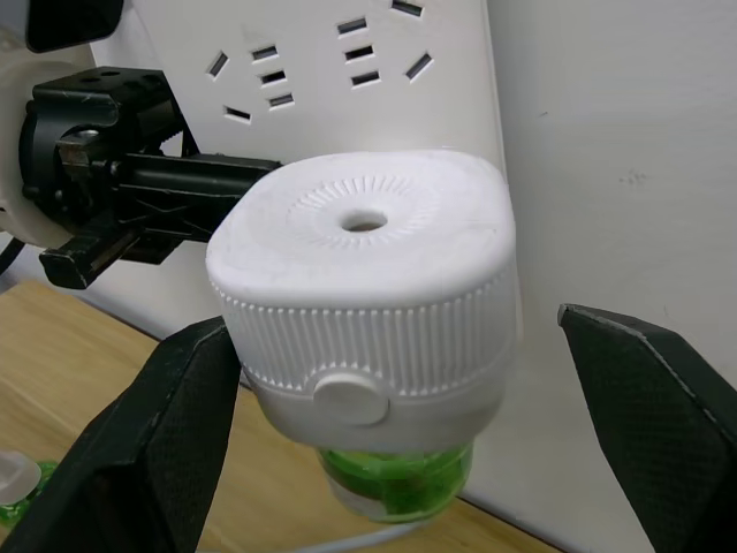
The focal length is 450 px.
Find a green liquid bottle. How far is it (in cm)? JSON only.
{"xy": [396, 480], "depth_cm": 10.1}
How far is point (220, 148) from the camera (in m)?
0.138
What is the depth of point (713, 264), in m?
0.138
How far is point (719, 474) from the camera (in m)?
0.057
